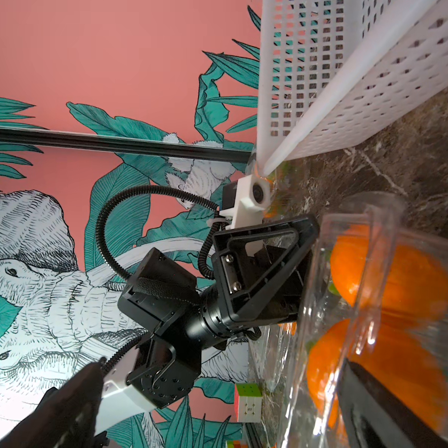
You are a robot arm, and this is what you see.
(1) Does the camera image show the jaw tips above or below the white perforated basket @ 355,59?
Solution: In the camera image, the jaw tips are below the white perforated basket @ 355,59.
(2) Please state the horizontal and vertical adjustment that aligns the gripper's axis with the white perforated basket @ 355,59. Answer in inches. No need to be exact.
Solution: It's 2 inches right and 4 inches up.
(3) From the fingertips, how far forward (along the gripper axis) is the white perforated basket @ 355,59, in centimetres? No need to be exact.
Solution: The white perforated basket @ 355,59 is 7 centimetres ahead.
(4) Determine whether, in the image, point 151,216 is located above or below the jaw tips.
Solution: Point 151,216 appears above the jaw tips in the image.
